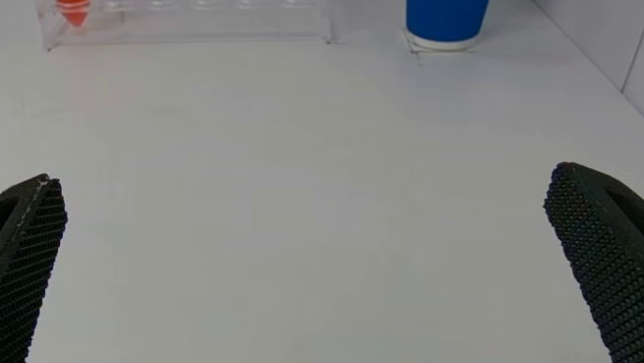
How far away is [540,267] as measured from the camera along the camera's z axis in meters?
0.32

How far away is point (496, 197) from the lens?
368 mm

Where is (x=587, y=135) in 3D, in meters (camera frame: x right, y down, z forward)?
(0.167, -0.029, 0.427)

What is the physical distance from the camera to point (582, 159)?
1.322 feet

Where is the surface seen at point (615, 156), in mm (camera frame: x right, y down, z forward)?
(177, -14, 409)

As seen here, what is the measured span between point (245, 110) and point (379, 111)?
0.297 feet

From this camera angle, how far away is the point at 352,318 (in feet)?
0.94

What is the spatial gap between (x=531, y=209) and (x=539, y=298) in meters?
0.07

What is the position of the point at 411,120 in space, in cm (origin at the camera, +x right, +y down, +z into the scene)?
(5.7, -4.0, 43.3)

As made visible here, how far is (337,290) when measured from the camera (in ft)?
0.99

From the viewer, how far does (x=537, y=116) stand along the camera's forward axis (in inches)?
17.48

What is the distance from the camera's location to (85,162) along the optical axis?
1.244ft

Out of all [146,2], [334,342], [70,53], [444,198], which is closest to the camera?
[334,342]

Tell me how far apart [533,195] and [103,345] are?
245 mm

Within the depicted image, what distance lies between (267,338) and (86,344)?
0.260ft

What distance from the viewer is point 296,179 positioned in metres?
0.37

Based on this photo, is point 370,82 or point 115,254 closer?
point 115,254

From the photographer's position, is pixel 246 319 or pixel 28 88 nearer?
pixel 246 319

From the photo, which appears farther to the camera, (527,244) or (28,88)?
(28,88)

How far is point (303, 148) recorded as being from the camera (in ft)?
1.31

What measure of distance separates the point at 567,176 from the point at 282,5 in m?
0.48

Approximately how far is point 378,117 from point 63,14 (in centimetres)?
27.4

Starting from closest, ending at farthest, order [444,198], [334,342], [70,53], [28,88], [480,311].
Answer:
[334,342]
[480,311]
[444,198]
[28,88]
[70,53]
